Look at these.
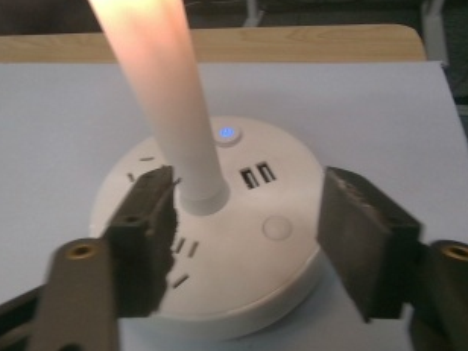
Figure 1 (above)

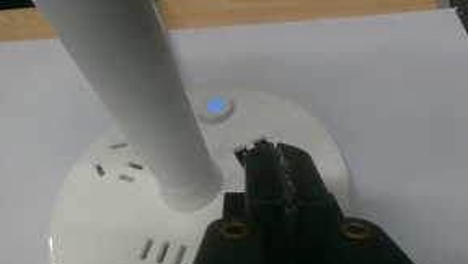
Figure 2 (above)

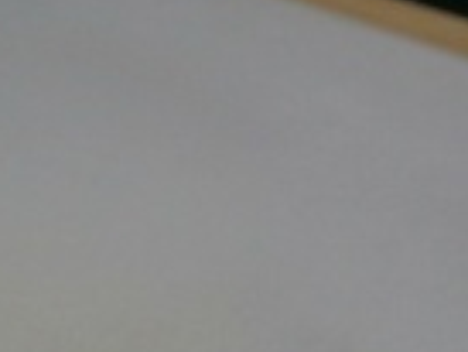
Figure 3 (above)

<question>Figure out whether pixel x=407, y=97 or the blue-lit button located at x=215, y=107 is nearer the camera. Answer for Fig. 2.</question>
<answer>The blue-lit button located at x=215, y=107.</answer>
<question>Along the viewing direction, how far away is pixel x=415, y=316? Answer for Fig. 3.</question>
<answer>302 mm.</answer>
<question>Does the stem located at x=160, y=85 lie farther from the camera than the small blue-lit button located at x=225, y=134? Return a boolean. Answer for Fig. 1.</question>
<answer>False</answer>
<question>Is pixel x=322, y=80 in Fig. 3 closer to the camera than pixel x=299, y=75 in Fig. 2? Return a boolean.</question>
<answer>False</answer>
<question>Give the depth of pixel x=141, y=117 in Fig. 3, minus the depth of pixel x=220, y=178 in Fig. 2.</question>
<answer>285 mm.</answer>
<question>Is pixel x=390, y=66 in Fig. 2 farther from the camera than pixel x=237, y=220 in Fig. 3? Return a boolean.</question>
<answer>False</answer>
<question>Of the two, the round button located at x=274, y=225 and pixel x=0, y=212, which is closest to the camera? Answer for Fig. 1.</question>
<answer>The round button located at x=274, y=225.</answer>
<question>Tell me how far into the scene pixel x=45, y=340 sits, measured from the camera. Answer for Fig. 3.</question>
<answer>273 mm.</answer>
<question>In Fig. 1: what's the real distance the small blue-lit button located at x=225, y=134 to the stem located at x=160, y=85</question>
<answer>85 mm.</answer>
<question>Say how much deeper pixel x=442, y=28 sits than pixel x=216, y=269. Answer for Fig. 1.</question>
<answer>1207 mm.</answer>
